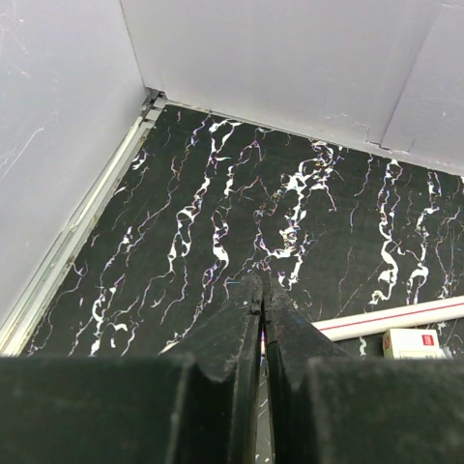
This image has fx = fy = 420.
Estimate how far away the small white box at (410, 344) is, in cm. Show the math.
Actual size ≈ 6.1 cm
Edges: (383, 344), (439, 344)
Size in pixels = 439 - 383 = 56 px
Distance from the camera = focal length × actual size / size in pixels = 420 × 6.1 / 56 = 45.8 cm
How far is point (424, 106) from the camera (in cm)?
56.2
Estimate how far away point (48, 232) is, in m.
0.564
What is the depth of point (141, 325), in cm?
49.7
